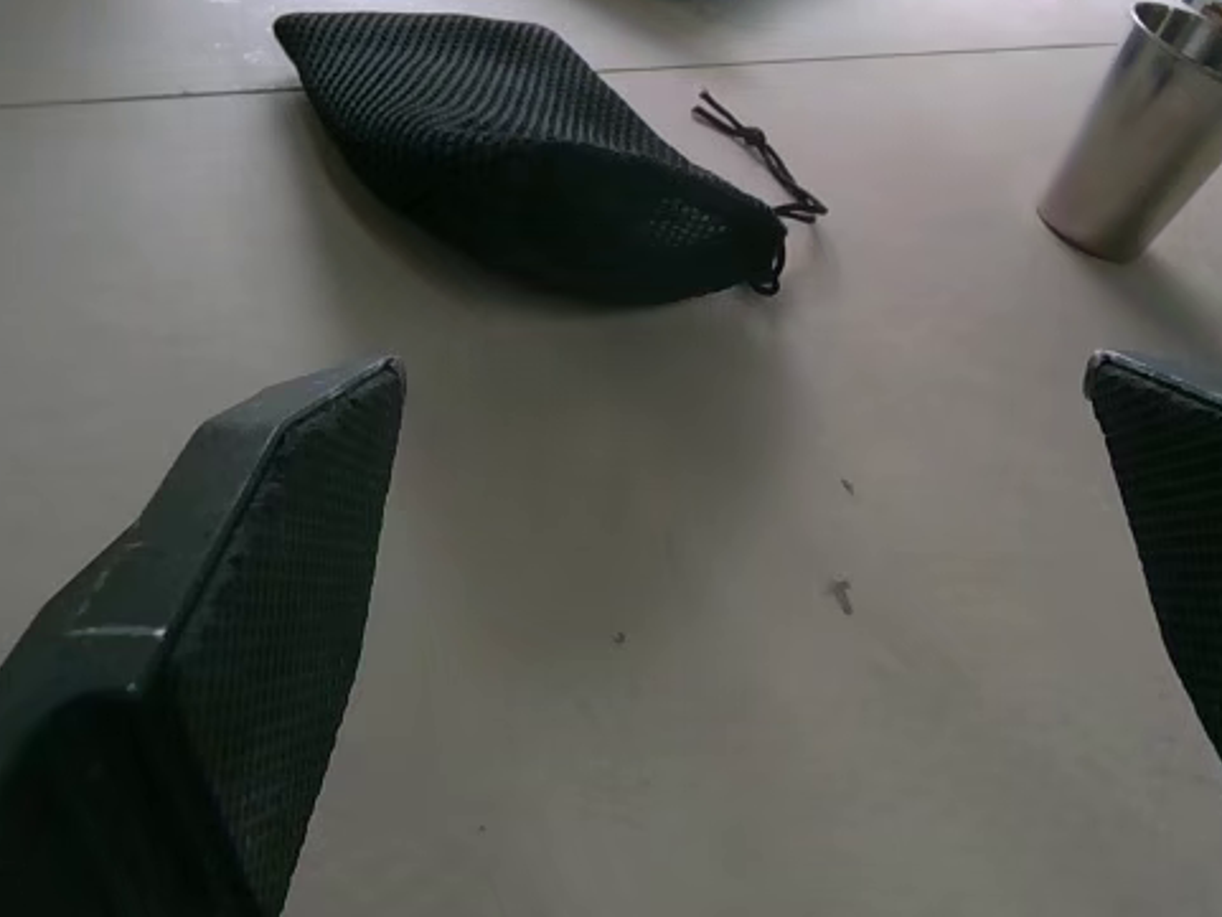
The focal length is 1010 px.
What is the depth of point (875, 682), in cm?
20.0
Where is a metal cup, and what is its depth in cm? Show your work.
Pixel: (1190, 85)
Edge pixels: (1090, 107), (1215, 169)
Size in pixels = √((1215 - 1090)² + (169 - 107)²) = 140 px
Actual size ≈ 4.7 cm
Depth = focal length × actual size / size in pixels = 1010 × 4.7 / 140 = 33.9 cm
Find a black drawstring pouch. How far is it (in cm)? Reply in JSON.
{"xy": [473, 123], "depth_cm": 25.4}
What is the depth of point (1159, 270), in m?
0.373
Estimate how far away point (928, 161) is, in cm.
38.1
